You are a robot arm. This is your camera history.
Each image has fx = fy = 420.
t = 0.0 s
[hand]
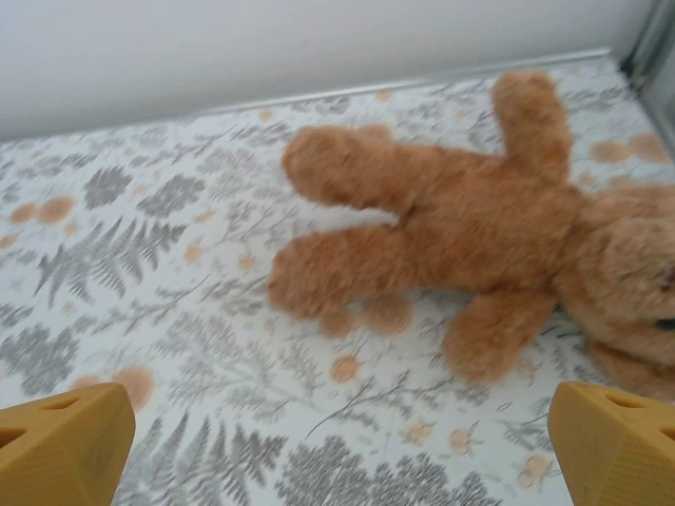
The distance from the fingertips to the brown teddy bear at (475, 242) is 21 centimeters.
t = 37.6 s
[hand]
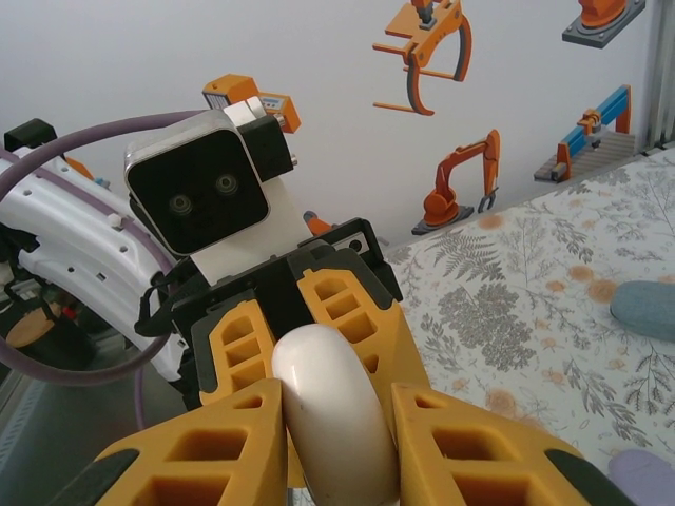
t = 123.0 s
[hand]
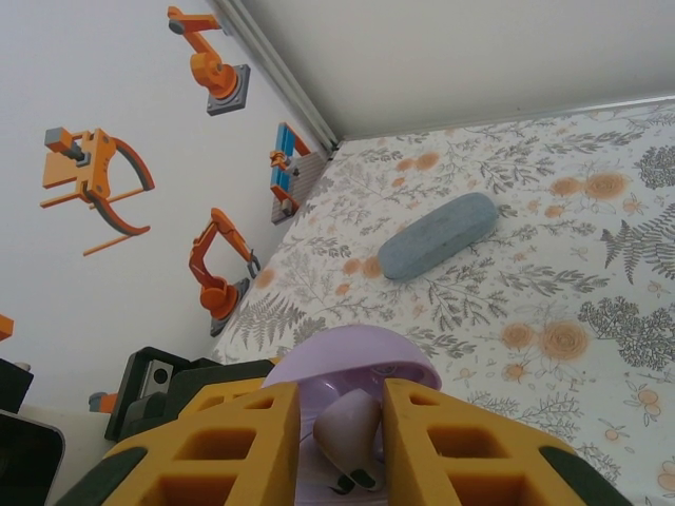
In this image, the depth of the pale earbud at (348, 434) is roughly 9 centimeters.
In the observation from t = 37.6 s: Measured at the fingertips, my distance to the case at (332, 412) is 1 centimeter.
